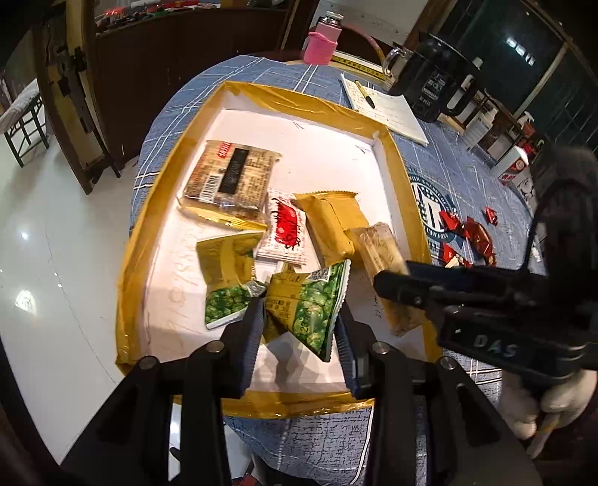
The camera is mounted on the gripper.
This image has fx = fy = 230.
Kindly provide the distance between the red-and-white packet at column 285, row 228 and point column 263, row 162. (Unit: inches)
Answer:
2.7 in
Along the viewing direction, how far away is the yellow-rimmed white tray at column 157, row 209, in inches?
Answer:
5.7 in
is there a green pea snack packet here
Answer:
yes
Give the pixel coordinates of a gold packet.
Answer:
column 332, row 221
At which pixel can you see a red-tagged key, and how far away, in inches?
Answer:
I'd need a view that shows the red-tagged key, and this one doesn't.
